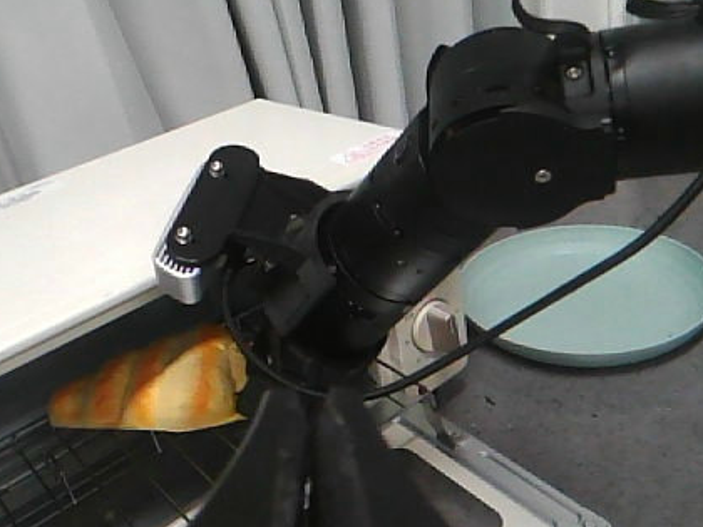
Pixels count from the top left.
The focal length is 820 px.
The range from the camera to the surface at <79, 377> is 51 centimetres.
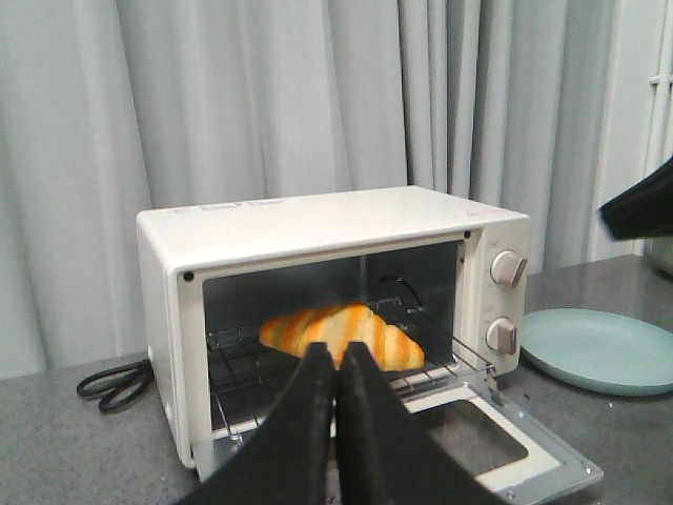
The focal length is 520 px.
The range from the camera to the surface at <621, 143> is 100 centimetres.
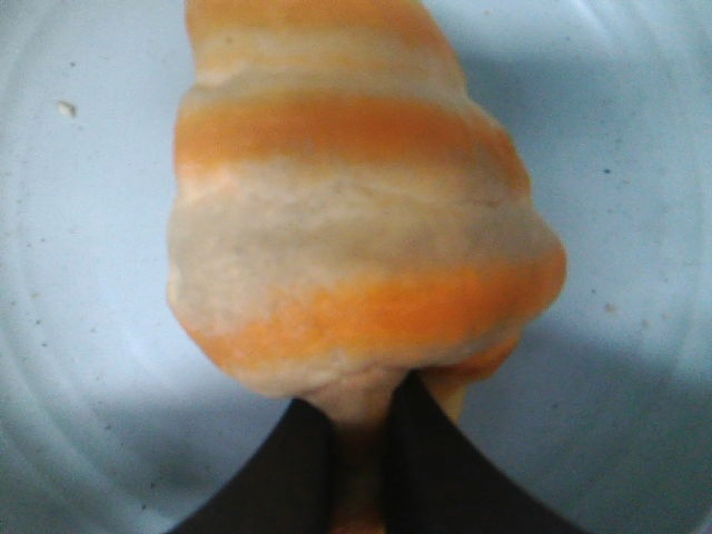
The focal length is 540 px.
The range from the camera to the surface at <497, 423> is 13 centimetres.
